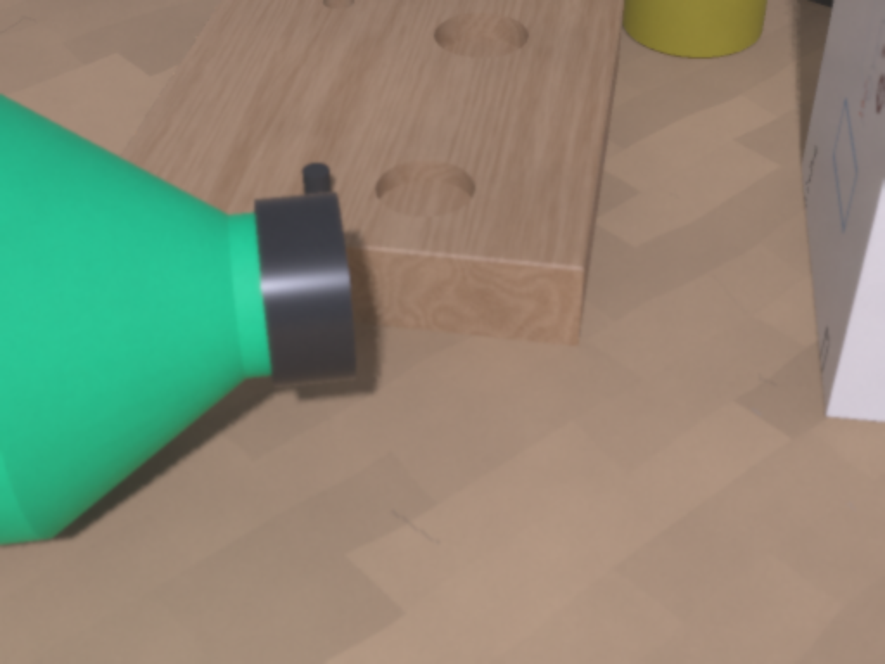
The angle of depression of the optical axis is 40°.
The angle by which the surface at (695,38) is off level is 90°.
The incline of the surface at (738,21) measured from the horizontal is 90°.
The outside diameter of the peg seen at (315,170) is 0.2 inches.
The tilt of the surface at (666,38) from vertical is 0°.
